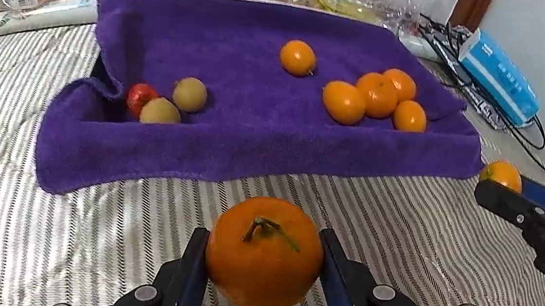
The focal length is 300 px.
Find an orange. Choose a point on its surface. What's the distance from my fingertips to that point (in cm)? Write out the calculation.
Where the fingertips would meet: pixel (263, 237), depth ≈ 13.1 cm
Orange: pixel (264, 249), depth ≈ 9.5 cm
Ahead = object depth − fingertip depth = 9.5 − 13.1 = -3.6 cm
Right of the fingertips ≈ 0.0 cm
Down from the fingertips ≈ -0.5 cm
Straight-line distance = √(ahead² + right² + down²) = √((-3.6)² + 0.0² + (-0.5)²) = 3.6 cm
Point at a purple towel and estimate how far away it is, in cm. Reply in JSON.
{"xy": [145, 32], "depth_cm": 26.4}
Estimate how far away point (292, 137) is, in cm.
18.0
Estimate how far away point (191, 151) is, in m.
0.169
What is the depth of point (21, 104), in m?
0.191
